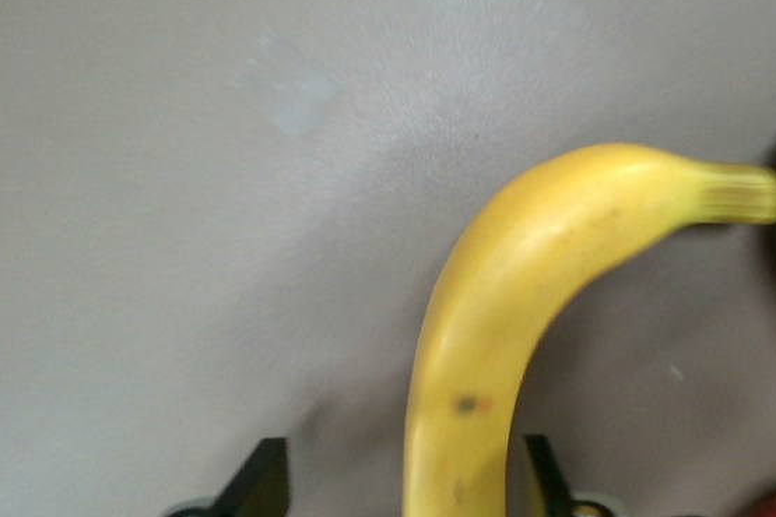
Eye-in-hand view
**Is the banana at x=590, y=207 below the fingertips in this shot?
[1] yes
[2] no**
2

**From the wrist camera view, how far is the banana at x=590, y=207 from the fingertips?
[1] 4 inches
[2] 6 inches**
1

